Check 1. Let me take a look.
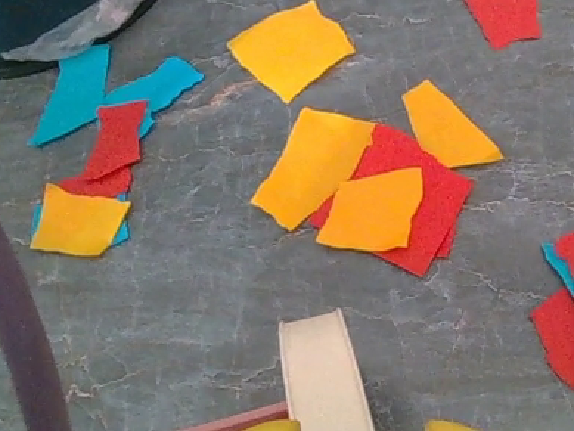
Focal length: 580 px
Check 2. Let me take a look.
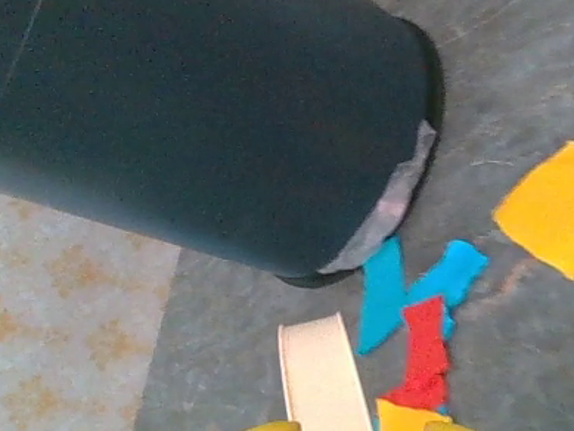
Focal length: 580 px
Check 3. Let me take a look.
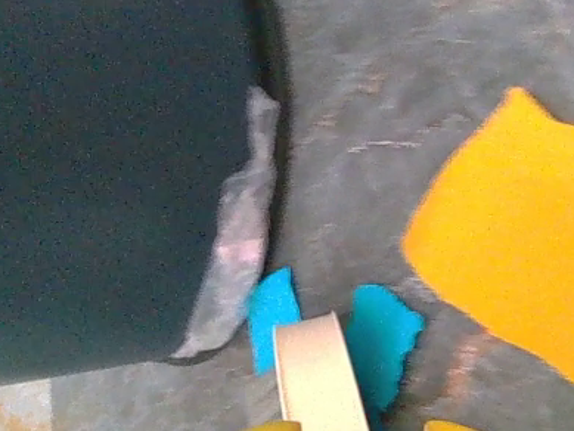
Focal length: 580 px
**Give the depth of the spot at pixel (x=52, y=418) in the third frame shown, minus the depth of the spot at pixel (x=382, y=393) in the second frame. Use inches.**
6.3 in

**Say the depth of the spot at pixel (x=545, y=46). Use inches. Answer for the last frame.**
About 5.5 in

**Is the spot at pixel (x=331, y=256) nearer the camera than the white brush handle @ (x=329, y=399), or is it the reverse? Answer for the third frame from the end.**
The white brush handle @ (x=329, y=399)

